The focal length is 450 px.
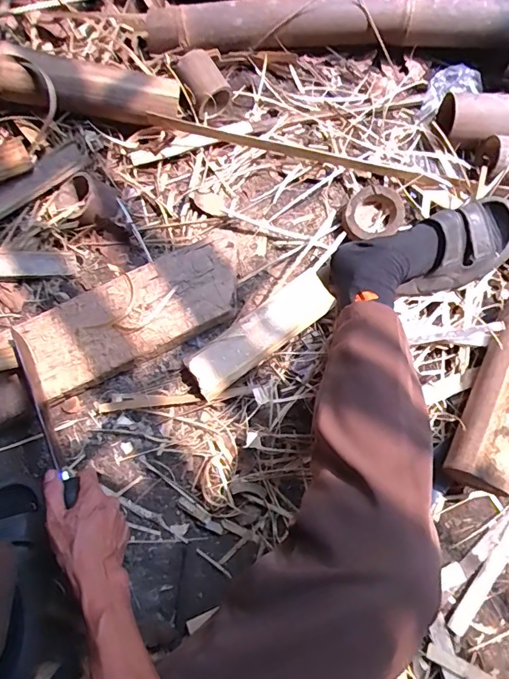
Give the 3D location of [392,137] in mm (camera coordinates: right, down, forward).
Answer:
(228, -335, 750)

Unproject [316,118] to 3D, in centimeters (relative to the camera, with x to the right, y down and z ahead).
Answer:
(10.4, -37.2, 76.2)

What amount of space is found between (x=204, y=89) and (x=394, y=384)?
21.64 inches

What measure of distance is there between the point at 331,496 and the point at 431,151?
587 millimetres

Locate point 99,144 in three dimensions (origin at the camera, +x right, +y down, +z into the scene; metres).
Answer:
(-0.259, -0.326, 0.759)

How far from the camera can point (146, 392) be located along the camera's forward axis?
0.671 meters

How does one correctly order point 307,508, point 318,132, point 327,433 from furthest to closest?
point 318,132
point 327,433
point 307,508

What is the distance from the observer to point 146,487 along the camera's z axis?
0.649 m

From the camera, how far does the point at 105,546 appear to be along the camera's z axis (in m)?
0.489

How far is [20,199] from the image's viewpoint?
719 mm

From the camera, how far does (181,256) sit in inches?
26.37

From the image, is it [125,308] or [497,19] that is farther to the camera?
[497,19]

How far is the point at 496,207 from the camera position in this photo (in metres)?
0.660

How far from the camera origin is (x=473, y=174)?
27.69 inches

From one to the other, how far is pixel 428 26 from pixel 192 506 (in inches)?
33.28

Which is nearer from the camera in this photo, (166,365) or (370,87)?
(166,365)

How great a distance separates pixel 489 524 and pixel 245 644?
43.0 centimetres

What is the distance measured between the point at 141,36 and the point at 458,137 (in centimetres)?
61.8

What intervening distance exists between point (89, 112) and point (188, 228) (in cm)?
25.8

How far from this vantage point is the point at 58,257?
2.333 ft

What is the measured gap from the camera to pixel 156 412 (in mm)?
665

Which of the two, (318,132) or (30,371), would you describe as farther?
(318,132)

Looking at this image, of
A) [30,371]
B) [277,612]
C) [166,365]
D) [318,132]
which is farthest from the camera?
[318,132]
